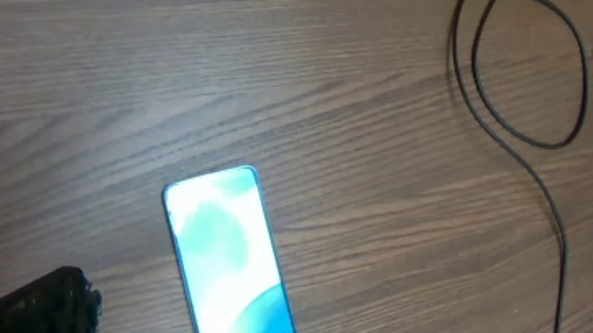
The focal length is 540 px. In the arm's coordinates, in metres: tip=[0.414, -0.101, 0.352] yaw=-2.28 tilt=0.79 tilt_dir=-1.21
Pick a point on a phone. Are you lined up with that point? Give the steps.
Phone: pixel (212, 204)
Where the gripper would land, going straight down: (146, 241)
Error right in the picture ≈ 0.047 m
Error up in the picture ≈ 0.030 m
Picture right, in the arm's axes = (cos(yaw), sin(yaw)) = (cos(-2.28), sin(-2.28)) = (-0.651, -0.759)
Picture up, in the arm's axes = (-sin(yaw), cos(yaw)) = (0.759, -0.651)
Move = error right × picture right + error up × picture up = 0.047 × (-0.651, -0.759) + 0.030 × (0.759, -0.651) = (-0.008, -0.055) m
New position = tip + move = (0.414, -0.101) + (-0.008, -0.055) = (0.406, -0.156) m
Length of the move = √((-0.008)² + (-0.055)²) = 0.056 m
Lined up (within 0.02 m)? 0.056 ≥ 0.02, so no
